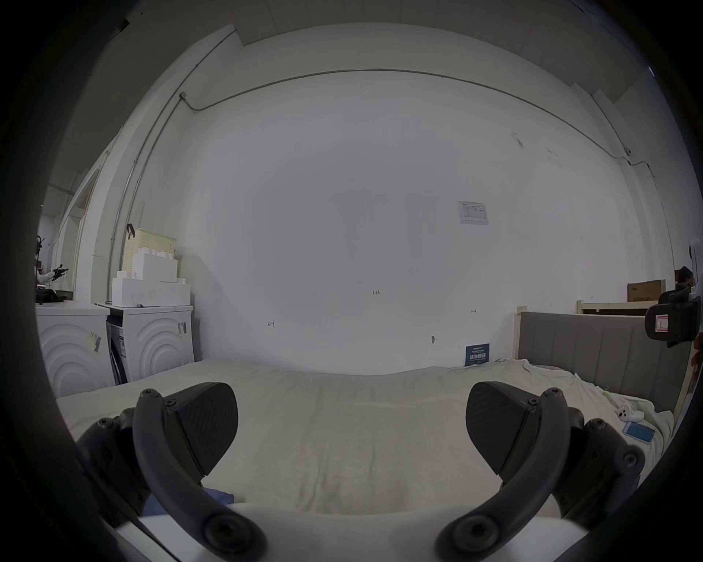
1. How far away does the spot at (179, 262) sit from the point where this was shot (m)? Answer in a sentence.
The spot at (179, 262) is at a depth of 1.317 meters.
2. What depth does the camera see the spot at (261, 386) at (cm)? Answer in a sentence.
The camera is separated from the spot at (261, 386) by 82.5 centimeters.
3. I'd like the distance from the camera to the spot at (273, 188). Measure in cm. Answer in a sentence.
In this image, the depth of the spot at (273, 188) is roughly 128.6 centimeters.
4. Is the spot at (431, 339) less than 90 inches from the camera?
yes
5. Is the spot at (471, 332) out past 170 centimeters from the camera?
no
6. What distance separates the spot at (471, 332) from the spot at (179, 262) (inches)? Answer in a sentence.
The distance separating the spot at (471, 332) and the spot at (179, 262) is roughly 87.3 inches.
